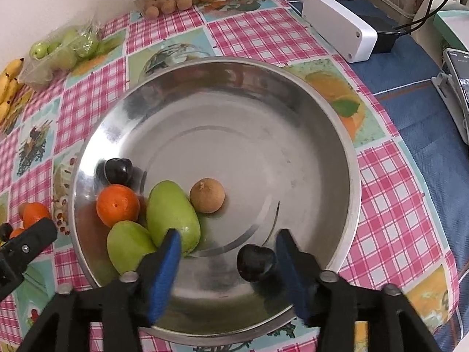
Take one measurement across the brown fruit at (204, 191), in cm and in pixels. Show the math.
Physical span ≈ 2.5 cm
Endpoints: (199, 180), (215, 211)
Apparent span = sqrt((215 - 199)^2 + (211 - 180)^2) = 35 px
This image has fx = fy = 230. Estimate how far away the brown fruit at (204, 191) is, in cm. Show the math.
Depth = focal length * physical span / apparent span = 230 * 2.5 / 35 = 16.4 cm
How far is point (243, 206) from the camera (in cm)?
17.3
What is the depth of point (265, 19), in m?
0.256
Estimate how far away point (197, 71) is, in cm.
19.9
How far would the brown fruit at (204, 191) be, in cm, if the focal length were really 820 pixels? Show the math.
Depth = focal length * physical span / apparent span = 820 * 2.5 / 35 = 58.6 cm
